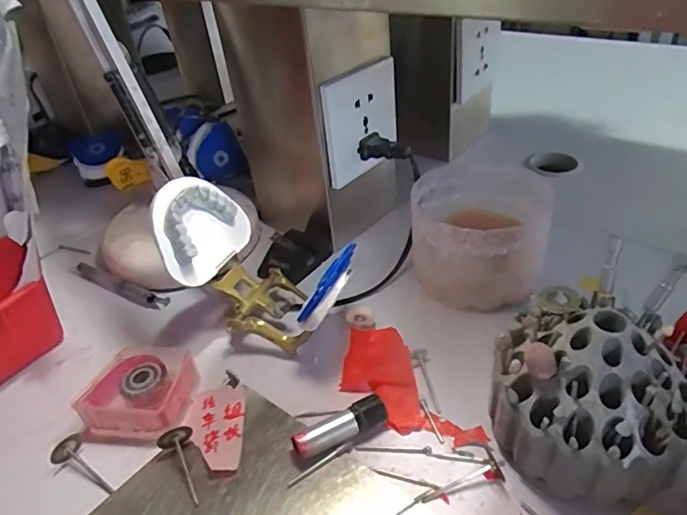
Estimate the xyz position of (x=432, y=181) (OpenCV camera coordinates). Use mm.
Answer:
(73, -62, 420)

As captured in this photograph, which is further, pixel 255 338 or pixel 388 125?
pixel 388 125

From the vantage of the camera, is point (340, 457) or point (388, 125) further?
point (388, 125)

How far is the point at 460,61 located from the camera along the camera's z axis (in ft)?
1.698

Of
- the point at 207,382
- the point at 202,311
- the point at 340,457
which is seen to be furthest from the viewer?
the point at 202,311

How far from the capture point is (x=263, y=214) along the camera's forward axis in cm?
52.2

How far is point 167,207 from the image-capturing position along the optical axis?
1.124ft

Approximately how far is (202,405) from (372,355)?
4.60 inches

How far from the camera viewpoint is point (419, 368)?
1.130 ft

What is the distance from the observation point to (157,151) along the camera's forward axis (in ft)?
1.437

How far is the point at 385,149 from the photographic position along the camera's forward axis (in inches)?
16.61

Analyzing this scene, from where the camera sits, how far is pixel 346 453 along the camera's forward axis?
0.304 metres

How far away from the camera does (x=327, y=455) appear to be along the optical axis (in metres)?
0.299

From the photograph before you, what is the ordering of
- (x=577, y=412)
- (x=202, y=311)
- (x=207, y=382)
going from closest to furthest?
1. (x=577, y=412)
2. (x=207, y=382)
3. (x=202, y=311)

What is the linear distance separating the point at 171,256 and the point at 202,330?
0.280 feet

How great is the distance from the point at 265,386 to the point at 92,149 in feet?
1.351

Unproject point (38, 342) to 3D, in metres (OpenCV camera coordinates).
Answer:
(-0.225, 0.063, 0.379)

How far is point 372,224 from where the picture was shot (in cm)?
49.8

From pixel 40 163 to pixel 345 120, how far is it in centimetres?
43.0

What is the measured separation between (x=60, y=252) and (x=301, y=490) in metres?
0.356

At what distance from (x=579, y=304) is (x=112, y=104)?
23.08 inches

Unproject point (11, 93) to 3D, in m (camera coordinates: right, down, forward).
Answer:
(-0.197, -0.097, 0.305)

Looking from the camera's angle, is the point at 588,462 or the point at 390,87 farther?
the point at 390,87
